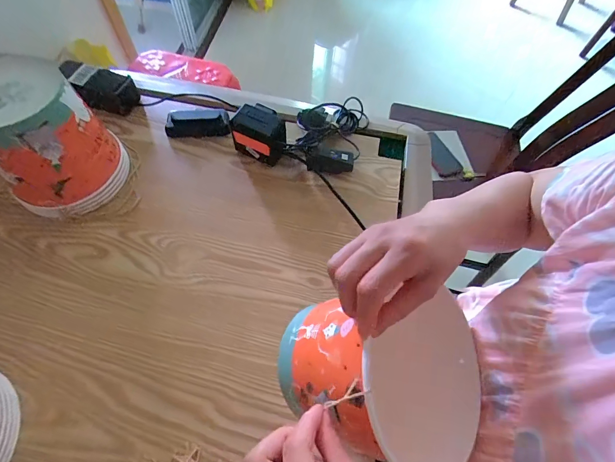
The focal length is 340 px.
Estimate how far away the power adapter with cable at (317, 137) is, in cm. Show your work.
Edge pixels: (284, 150), (359, 149)
Physical size ≈ 13.0 cm
Size in the image = √((359 - 284)² + (150 - 149)²) = 75 px
Depth = focal length × physical size / size in the image = 340 × 13.0 / 75 = 58.9 cm
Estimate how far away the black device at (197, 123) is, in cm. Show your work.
Edge pixels: (165, 123), (229, 122)
Physical size ≈ 11.2 cm
Size in the image = √((229 - 165)² + (123 - 122)²) = 64 px
Depth = focal length × physical size / size in the image = 340 × 11.2 / 64 = 59.5 cm
